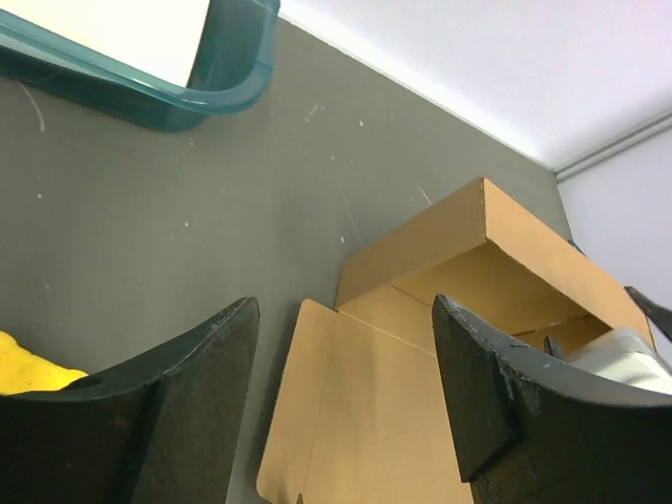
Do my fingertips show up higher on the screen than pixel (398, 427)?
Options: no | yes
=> yes
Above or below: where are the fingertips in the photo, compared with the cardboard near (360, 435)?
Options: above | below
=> above
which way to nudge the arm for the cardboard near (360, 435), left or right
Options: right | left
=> right
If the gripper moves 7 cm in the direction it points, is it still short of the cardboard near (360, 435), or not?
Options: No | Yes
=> No
